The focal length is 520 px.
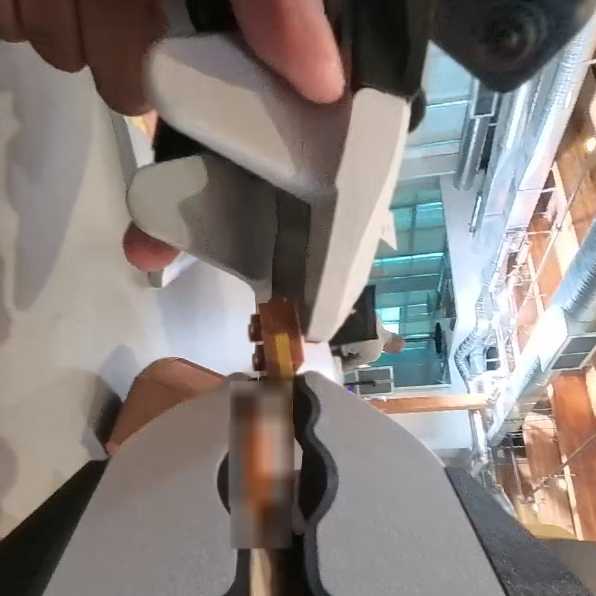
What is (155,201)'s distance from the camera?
0.164 m

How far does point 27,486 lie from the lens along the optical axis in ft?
0.488

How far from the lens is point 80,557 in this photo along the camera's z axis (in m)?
0.067

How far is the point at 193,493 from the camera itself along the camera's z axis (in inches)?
3.22

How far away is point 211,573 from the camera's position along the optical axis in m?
0.066

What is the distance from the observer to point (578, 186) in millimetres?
5283
